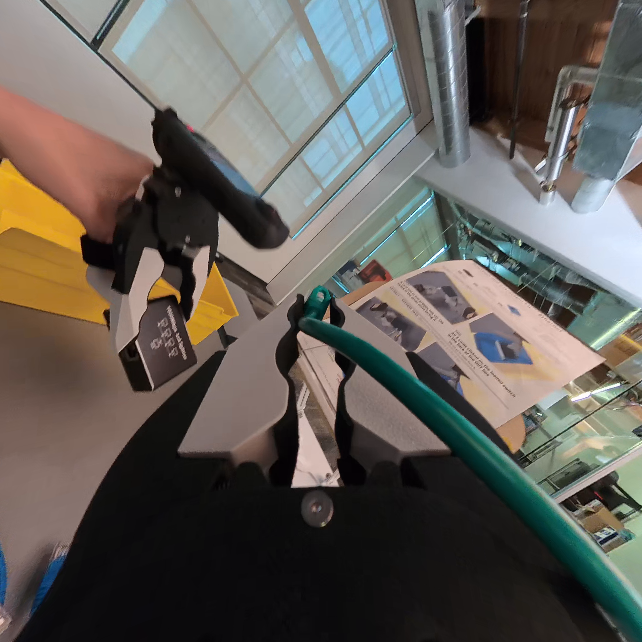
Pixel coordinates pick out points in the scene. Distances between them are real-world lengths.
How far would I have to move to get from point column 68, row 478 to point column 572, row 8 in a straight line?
Approximately 3.16 meters.
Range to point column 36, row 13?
Approximately 1.58 meters.
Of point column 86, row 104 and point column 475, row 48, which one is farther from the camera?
Point column 475, row 48.
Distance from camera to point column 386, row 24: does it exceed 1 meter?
Yes.
